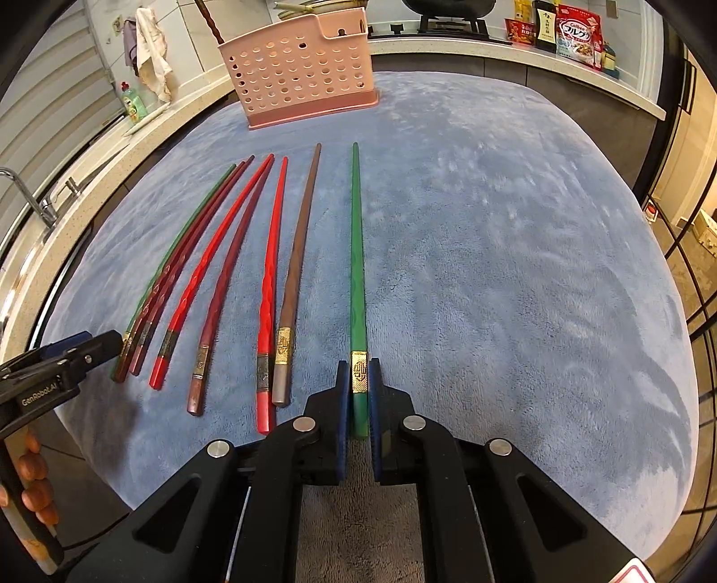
(1) whats closer to the camera the surface at 270,106 or the surface at 156,246
a) the surface at 270,106 b) the surface at 156,246
Solution: b
(2) Which of the surface at 136,288 and the surface at 550,298 is at the greater distance from the camera?
a) the surface at 550,298 b) the surface at 136,288
Solution: b
(3) What is the distance between the surface at 149,192 and the surface at 550,298, measured point to point?
a) 46.4cm b) 32.9cm c) 23.4cm
Solution: a
(4) Which is the more distant of the surface at 149,192 and the surface at 526,357?
a) the surface at 149,192 b) the surface at 526,357
Solution: a
(5) is the surface at 548,358 closer than 5cm to the camera
a) Yes b) No
Solution: b
